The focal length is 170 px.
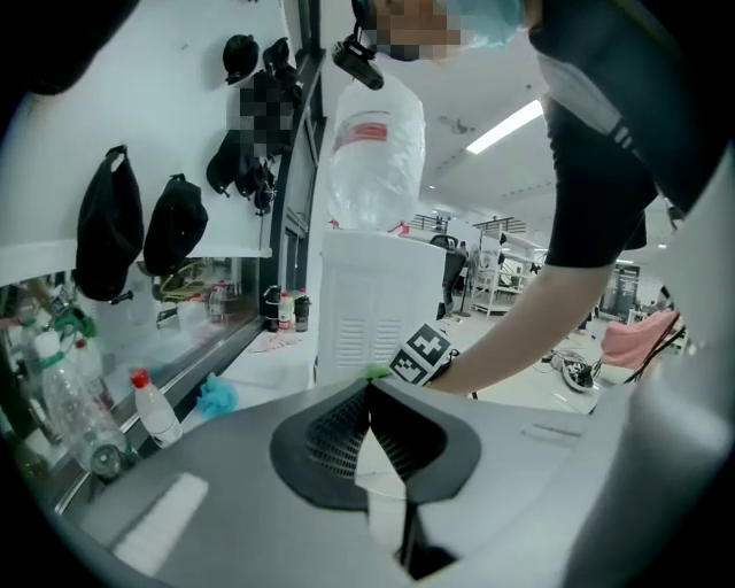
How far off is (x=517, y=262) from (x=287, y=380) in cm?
529.1

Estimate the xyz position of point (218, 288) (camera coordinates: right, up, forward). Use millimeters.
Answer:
(-790, 22, 754)

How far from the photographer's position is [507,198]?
3.328 metres

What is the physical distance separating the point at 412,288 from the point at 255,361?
60.6 centimetres

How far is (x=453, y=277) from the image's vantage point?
1.660m

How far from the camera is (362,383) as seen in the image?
3.83 inches

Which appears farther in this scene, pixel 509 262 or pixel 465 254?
pixel 509 262

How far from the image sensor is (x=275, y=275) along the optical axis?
0.919m

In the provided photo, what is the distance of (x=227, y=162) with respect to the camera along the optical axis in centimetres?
37.7

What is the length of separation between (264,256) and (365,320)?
0.816 meters

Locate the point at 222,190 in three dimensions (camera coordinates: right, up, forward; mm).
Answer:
(-482, 343, 422)

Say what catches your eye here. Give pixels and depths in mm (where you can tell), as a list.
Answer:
- dispenser [373,317]: 362 mm
- clear bottle [376,151]

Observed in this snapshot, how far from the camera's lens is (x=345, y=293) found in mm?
341

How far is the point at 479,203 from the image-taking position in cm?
402.2

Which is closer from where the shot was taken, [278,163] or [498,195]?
[278,163]

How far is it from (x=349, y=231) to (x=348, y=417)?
301 millimetres

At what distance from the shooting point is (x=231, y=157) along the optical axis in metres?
0.375
